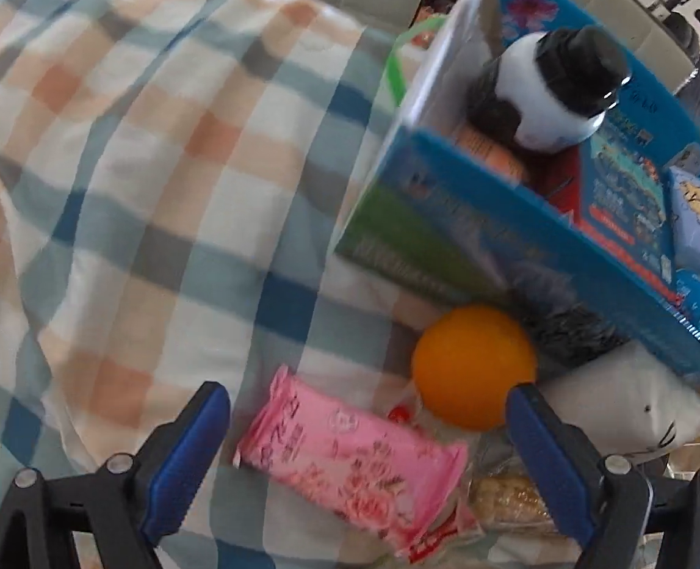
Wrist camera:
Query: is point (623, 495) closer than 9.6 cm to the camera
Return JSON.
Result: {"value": true}
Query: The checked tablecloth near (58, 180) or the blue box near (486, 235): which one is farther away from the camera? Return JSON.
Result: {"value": "checked tablecloth"}
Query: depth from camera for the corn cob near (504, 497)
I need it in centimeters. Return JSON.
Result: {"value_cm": 18}
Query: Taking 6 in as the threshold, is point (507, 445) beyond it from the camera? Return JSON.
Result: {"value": true}
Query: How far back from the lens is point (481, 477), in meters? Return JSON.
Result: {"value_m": 0.19}
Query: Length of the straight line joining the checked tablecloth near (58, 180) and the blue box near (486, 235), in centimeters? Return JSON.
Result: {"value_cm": 23}
